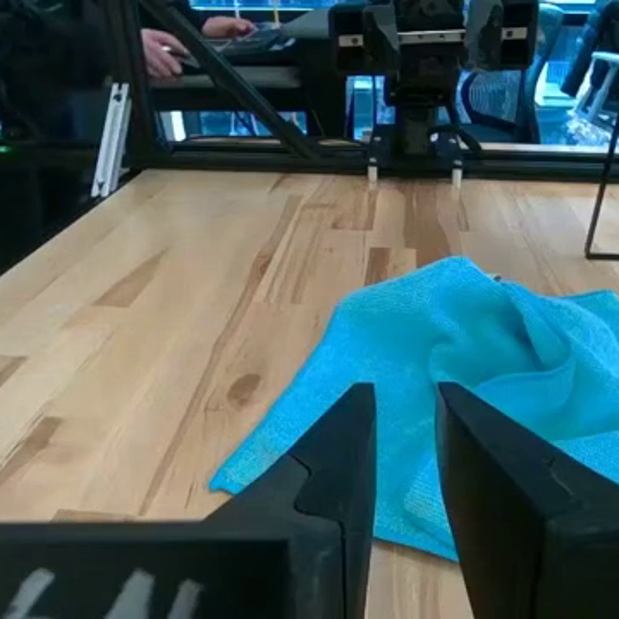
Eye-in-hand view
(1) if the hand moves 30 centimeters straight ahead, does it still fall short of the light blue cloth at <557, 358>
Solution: no
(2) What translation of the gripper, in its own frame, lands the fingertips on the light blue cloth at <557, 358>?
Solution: Using the gripper's own axes, the move from the fingertips to the light blue cloth at <557, 358> is 10.0 centimeters right, 7.9 centimeters down and 18.6 centimeters forward.
